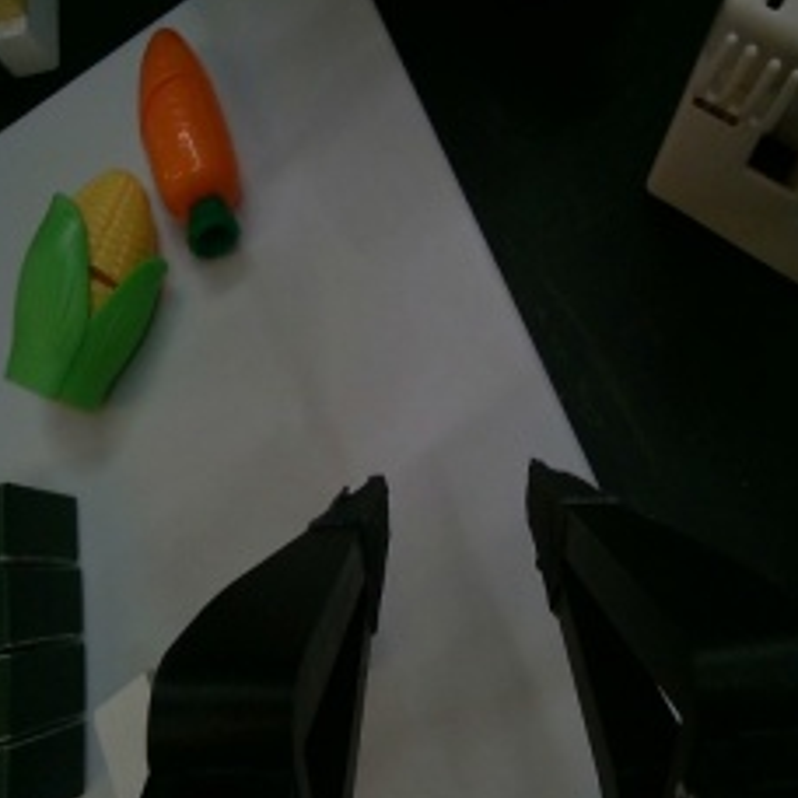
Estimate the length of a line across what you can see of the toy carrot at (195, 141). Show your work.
True size: about 2.9 cm
Edge pixels: (147, 158), (230, 130)
Apparent size = sqrt((230 - 147)^2 + (158 - 130)^2) = 88 px
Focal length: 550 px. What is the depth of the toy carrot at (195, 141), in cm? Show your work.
Distance = focal length * true size / apparent size = 550 * 2.9 / 88 = 18.1 cm
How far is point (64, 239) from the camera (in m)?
0.172
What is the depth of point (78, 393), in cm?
18.3
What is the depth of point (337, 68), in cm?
22.3
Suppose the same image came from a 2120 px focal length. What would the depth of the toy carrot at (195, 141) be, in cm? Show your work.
Distance = focal length * true size / apparent size = 2120 * 2.9 / 88 = 69.9 cm
